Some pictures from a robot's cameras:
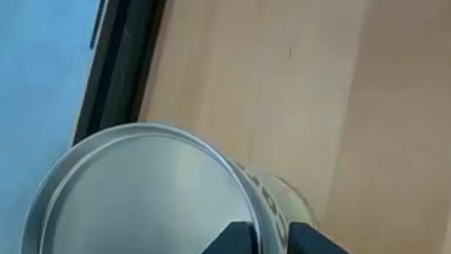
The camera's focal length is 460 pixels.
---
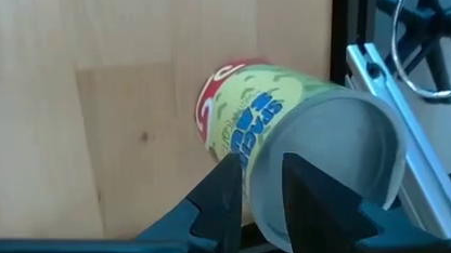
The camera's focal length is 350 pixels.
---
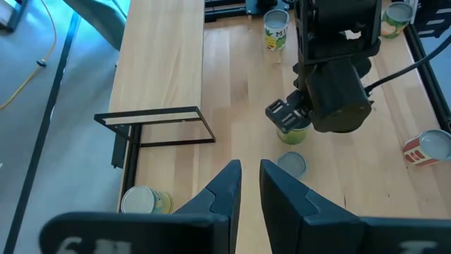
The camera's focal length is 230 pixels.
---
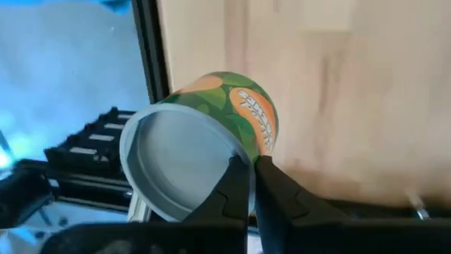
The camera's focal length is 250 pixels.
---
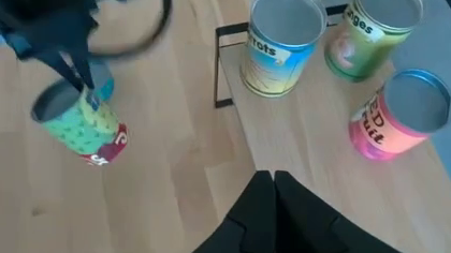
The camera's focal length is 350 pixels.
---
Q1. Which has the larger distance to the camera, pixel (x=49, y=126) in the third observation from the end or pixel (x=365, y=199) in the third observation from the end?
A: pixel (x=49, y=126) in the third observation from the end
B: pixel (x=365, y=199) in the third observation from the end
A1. A: pixel (x=49, y=126) in the third observation from the end

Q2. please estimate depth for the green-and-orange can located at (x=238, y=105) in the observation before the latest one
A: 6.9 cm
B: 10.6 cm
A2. B: 10.6 cm

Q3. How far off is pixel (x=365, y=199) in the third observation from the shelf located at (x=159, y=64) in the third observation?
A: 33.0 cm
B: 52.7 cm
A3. B: 52.7 cm

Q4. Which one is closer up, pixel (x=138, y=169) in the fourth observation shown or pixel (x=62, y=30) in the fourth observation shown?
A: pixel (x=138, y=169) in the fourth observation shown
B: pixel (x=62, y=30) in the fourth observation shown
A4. A: pixel (x=138, y=169) in the fourth observation shown

